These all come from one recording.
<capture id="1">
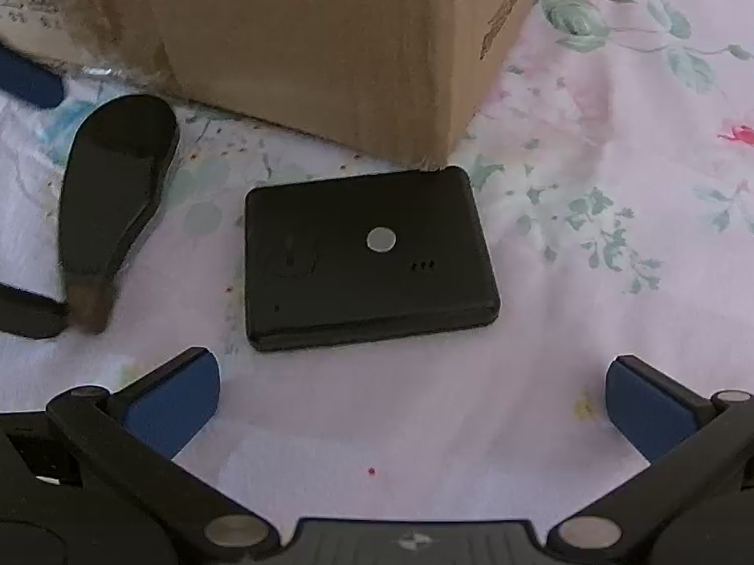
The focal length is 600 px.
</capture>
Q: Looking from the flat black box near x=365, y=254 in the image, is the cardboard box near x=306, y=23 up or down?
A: up
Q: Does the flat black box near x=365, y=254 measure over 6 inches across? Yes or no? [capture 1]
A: no
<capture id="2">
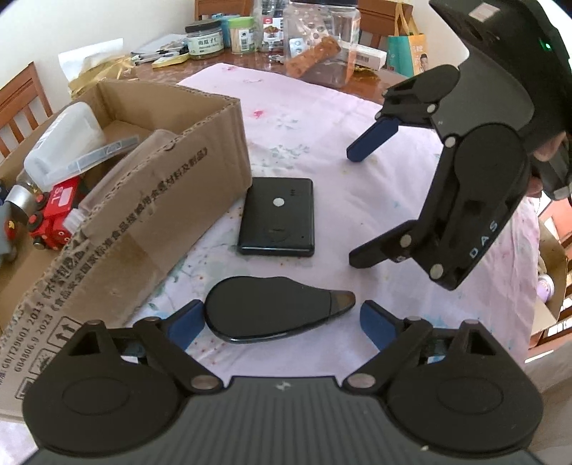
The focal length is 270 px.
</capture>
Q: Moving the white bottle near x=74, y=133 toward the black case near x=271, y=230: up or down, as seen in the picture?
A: down
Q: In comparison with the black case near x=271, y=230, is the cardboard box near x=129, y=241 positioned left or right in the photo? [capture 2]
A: left
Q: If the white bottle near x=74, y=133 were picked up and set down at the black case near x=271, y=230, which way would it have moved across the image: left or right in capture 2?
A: right
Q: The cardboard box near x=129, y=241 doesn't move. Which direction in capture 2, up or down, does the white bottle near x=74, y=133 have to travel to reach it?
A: down
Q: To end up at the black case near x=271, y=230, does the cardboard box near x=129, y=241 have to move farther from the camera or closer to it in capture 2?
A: farther
